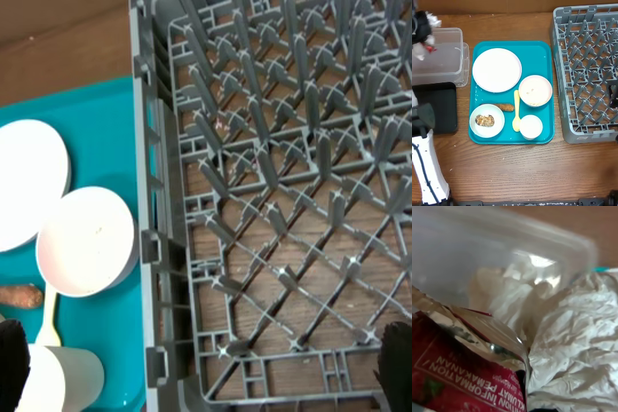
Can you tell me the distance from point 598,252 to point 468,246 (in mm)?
228

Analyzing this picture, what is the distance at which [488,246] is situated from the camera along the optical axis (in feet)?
0.98

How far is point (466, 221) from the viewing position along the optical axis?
294mm

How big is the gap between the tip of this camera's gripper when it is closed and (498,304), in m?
0.17

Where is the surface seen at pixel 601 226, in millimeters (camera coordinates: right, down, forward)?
(155, -147, 327)

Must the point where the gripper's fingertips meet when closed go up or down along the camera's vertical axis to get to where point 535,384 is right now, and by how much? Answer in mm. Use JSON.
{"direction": "down", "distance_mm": 59}

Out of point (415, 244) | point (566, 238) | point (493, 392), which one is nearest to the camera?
point (493, 392)

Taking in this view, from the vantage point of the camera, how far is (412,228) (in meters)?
0.28

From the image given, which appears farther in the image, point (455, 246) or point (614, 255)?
point (614, 255)

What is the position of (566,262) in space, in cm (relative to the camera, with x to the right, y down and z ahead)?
(9.1, -8.0, 32.2)

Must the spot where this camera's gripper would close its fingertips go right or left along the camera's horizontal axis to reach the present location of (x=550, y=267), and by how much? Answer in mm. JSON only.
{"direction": "right", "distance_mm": 61}

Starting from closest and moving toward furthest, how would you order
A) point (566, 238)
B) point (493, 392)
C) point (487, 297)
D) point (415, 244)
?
point (493, 392) → point (487, 297) → point (415, 244) → point (566, 238)

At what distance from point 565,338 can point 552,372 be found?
0.04 m

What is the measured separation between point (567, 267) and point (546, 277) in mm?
43

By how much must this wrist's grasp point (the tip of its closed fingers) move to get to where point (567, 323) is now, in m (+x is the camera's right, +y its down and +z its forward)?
(0.068, -0.015, 0.145)

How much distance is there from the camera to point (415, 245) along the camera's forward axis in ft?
0.94

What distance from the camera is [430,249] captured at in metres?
0.29

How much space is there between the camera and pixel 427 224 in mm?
287

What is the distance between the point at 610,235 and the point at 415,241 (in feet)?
1.08

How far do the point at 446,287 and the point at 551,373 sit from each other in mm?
204

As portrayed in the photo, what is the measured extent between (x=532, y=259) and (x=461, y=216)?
0.13 metres

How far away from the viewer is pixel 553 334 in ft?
0.78

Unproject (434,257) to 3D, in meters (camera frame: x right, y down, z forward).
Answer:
(-0.126, -0.081, 0.292)

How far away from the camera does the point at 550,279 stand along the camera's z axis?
31.9 centimetres

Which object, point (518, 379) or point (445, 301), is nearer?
point (518, 379)

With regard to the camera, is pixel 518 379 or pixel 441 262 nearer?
pixel 518 379

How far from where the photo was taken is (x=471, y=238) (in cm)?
29.6
